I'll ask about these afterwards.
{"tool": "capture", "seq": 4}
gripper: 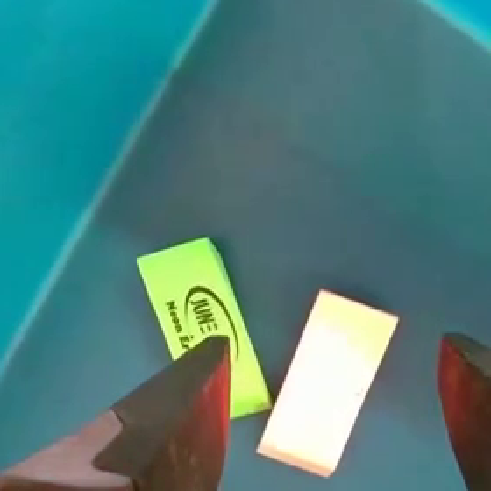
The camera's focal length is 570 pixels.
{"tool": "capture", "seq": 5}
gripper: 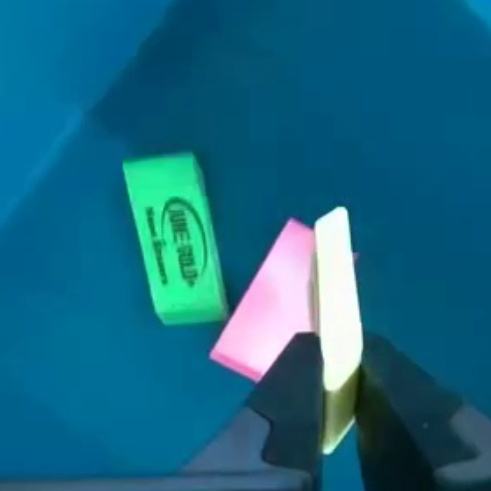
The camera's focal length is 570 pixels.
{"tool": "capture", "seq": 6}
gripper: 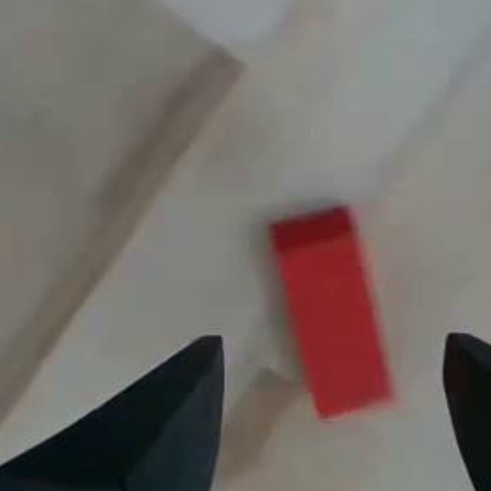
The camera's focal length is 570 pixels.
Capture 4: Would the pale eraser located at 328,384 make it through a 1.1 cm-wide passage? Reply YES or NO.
NO

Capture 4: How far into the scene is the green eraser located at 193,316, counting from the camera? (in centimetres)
14.4 cm.

